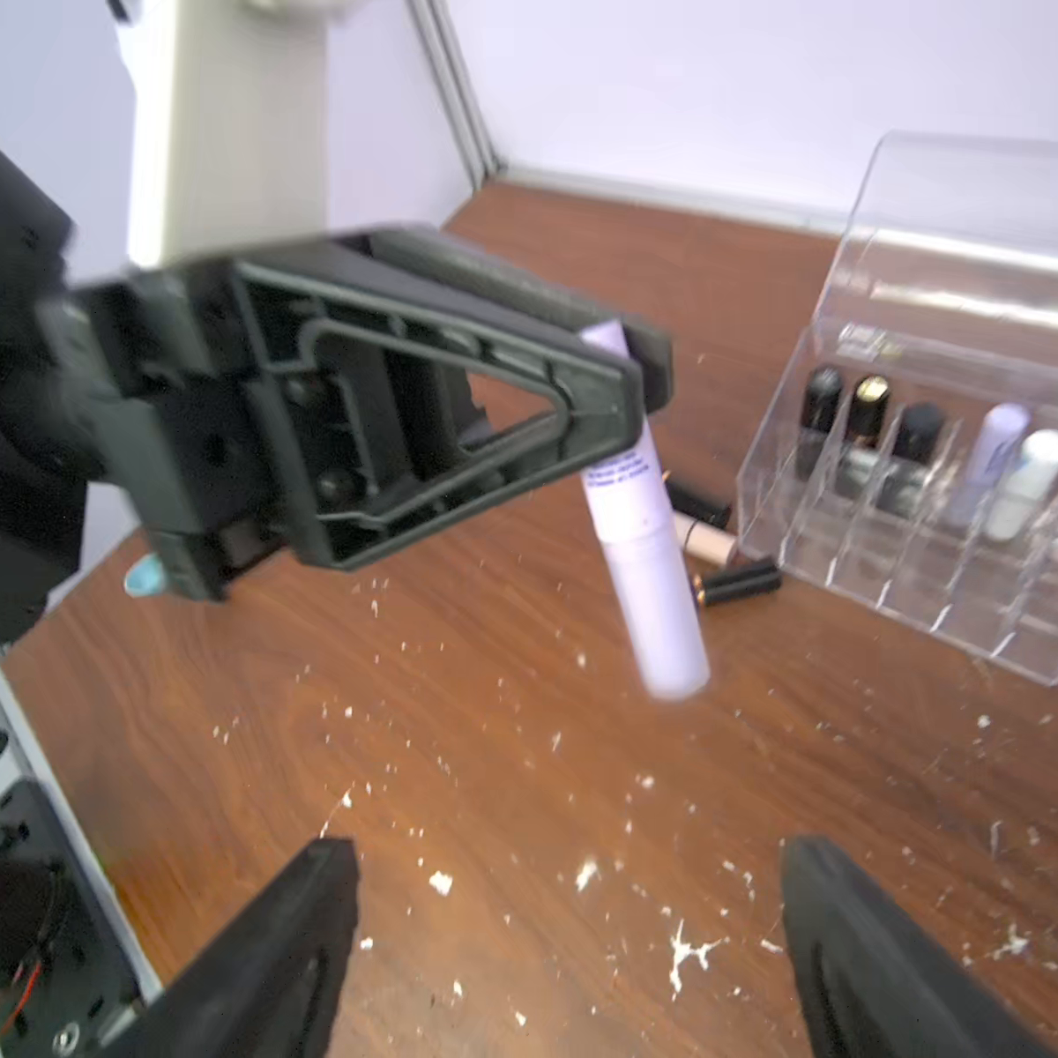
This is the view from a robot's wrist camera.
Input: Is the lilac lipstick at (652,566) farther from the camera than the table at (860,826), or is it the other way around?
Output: the table
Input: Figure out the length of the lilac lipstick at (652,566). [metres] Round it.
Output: 0.06 m
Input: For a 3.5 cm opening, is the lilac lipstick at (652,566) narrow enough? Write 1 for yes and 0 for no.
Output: 1
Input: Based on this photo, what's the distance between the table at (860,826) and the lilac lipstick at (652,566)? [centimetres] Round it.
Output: 26 cm
